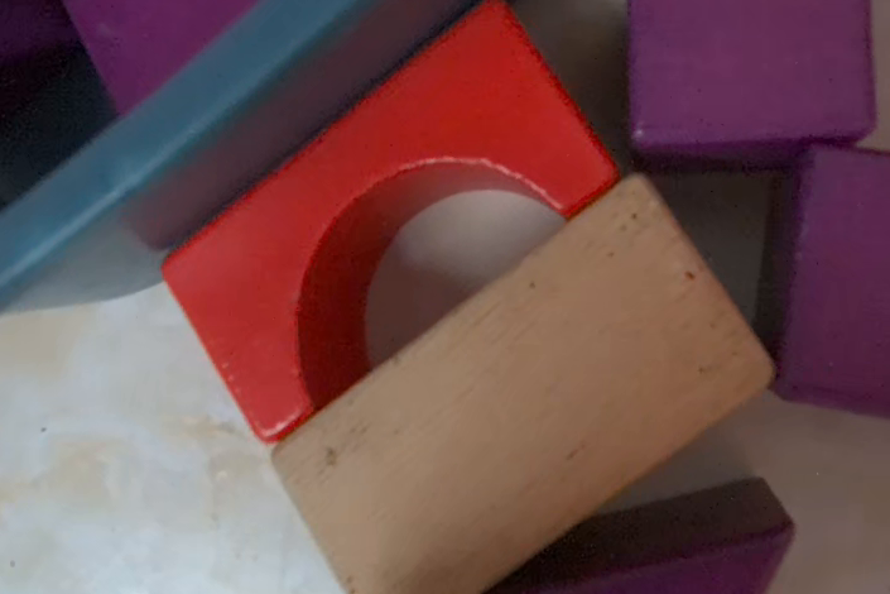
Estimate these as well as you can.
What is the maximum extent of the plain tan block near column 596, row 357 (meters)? 0.059 m
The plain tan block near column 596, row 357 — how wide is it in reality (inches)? 1.1 in
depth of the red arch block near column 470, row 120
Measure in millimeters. 110 mm
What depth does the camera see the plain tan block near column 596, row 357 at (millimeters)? 105 mm
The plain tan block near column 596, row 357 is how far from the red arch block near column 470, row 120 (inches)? 1.3 in
